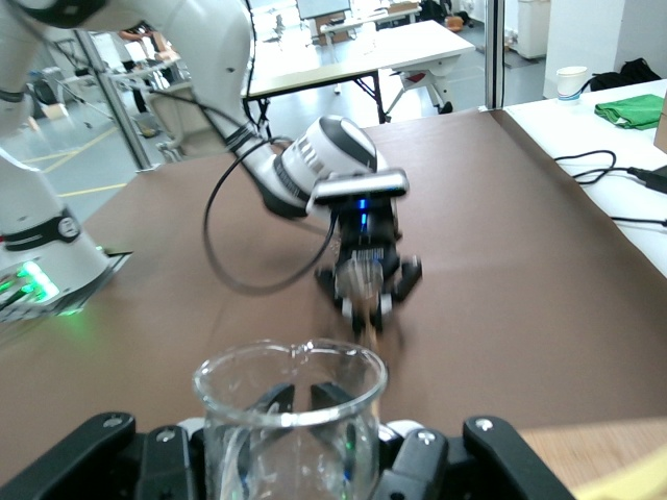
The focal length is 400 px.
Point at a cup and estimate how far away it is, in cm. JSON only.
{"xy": [290, 427], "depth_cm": 10.3}
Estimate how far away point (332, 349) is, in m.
0.169
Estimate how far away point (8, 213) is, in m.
0.674
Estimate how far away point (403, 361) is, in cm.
49.8
